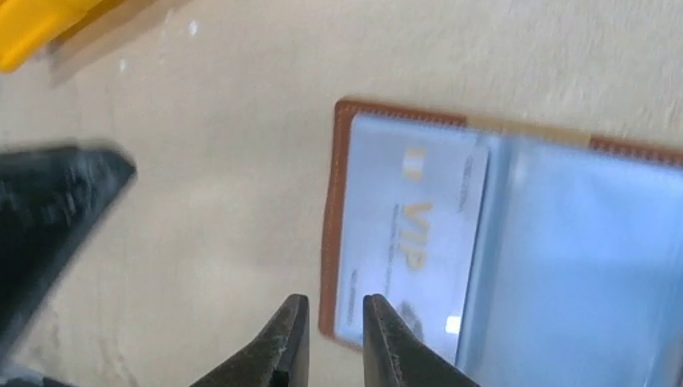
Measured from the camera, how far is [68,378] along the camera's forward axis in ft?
1.519

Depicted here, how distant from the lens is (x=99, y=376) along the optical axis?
424 mm

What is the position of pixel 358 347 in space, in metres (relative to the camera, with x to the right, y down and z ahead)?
(0.007, 0.066, 0.242)

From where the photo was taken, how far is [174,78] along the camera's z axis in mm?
311

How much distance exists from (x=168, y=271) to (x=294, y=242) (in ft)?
0.366

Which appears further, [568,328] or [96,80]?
[96,80]

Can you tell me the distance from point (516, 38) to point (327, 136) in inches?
3.45

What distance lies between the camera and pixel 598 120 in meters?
0.176

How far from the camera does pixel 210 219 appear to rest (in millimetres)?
307

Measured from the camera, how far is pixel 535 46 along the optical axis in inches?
7.31

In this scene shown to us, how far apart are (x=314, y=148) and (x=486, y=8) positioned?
0.092m

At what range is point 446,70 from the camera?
20.7 cm

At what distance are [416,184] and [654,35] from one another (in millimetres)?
85

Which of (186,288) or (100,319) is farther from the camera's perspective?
(100,319)

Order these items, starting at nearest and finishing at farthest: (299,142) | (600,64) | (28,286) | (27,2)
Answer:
(28,286) → (600,64) → (299,142) → (27,2)

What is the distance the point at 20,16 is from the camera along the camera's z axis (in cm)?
33.0

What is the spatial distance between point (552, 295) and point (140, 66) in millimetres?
256

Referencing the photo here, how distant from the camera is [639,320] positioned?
15.9 cm

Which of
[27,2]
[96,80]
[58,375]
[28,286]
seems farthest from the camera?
[58,375]

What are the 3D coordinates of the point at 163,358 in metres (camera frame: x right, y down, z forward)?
(-0.113, 0.104, 0.358)

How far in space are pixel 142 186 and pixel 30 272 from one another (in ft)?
0.658

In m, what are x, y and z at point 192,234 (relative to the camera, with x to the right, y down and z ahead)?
(-0.082, 0.023, 0.319)
